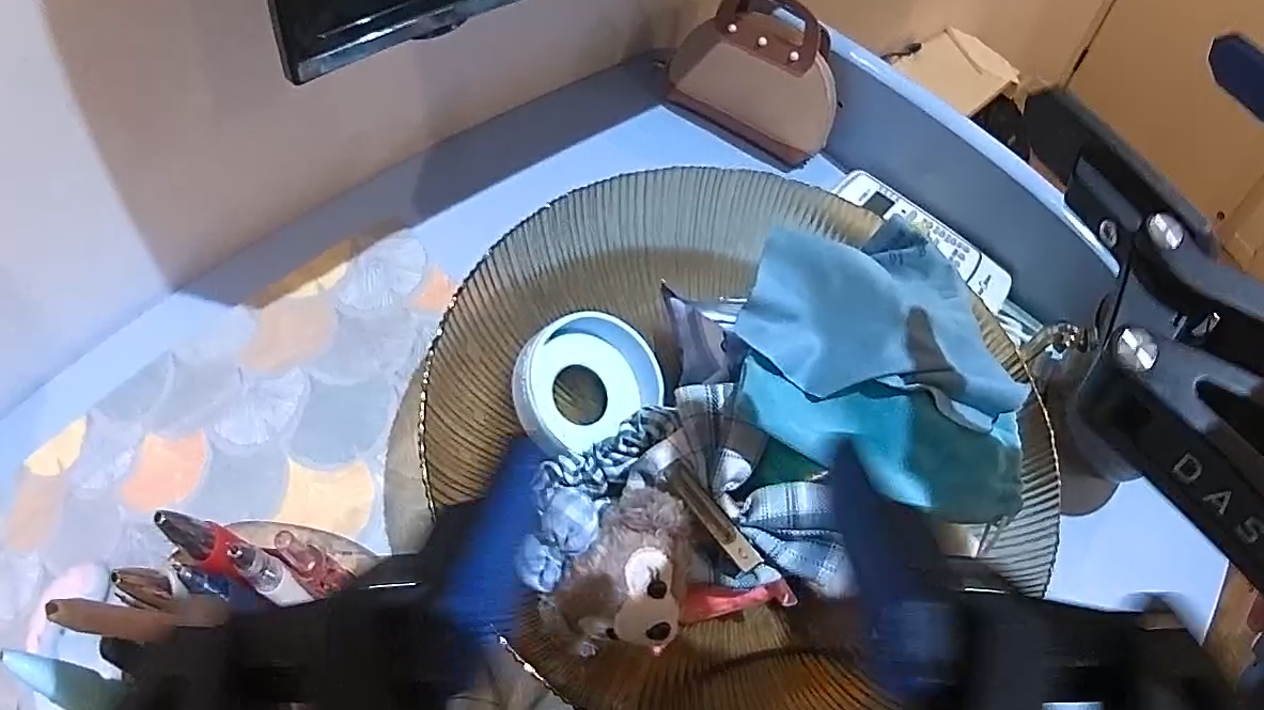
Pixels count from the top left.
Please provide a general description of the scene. A ribbed, amber-tinted round dish sits on a pale blue surface and holds cloths, a white ring-shaped object, a scrunched hair tie and a plush animal. Pens, a remote control and a small handbag-shaped object are arranged around it. The dark and blue parts of a gripper extend into the view from the lower edge.
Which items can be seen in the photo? The photo shows a ribbed dish, blue and teal cloths, plaid fabric, a plush animal, a white ring-shaped object, pens, a remote control and a handbag-shaped object.
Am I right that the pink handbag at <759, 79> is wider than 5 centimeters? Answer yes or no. Yes.
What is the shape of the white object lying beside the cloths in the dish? A round ring.
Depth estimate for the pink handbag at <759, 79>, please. About 40 centimeters.
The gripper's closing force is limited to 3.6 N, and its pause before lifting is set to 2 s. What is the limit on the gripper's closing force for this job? 3.6 N.
